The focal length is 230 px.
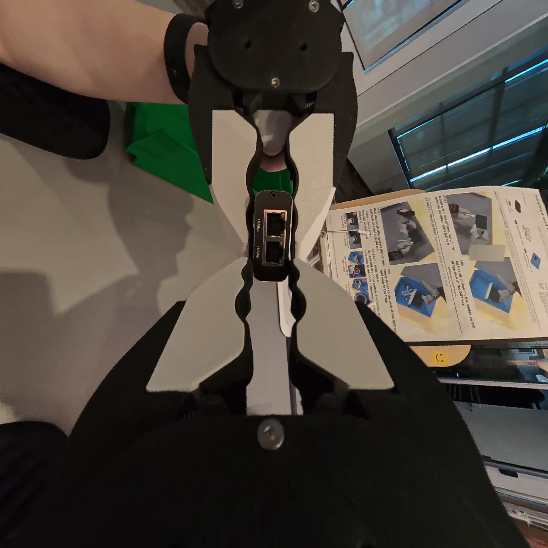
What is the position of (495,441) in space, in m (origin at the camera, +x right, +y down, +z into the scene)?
(2.910, 2.211, 3.026)

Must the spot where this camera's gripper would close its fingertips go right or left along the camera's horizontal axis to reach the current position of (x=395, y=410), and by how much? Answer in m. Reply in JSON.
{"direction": "right", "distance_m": 0.032}

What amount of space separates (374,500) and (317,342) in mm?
40

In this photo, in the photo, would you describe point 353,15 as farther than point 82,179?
Yes

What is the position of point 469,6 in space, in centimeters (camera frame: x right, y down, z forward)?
(189.1, -258.3, 221.9)

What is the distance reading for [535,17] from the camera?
2027mm

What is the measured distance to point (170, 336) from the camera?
0.258 feet

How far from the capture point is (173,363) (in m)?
0.070

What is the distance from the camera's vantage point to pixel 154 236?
1.139 feet

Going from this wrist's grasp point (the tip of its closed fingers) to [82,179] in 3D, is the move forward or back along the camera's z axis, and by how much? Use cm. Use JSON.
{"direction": "forward", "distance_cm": 14.4}

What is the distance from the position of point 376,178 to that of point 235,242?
5.442 meters

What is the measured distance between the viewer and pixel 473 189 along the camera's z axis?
444 millimetres

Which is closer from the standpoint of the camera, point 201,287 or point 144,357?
point 144,357

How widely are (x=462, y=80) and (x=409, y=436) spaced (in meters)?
3.975

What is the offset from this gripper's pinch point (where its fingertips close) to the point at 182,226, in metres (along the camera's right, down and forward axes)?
(-0.154, -0.073, 0.244)

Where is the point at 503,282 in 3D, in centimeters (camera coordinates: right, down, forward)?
(40.0, 1.5, 40.1)

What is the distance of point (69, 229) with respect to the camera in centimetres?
27.0

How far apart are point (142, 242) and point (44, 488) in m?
0.270

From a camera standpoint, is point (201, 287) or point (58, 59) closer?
point (201, 287)

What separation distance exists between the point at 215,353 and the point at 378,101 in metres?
3.722

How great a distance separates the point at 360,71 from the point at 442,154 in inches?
104.57

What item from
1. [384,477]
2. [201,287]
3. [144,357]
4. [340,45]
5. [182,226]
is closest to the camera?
[384,477]

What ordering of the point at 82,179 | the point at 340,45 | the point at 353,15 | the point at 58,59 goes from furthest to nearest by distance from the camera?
the point at 353,15 → the point at 82,179 → the point at 58,59 → the point at 340,45

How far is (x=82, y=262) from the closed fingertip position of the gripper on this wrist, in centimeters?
26.0

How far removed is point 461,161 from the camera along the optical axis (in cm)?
452.1

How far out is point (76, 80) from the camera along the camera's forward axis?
24.0cm

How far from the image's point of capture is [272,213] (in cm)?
13.1
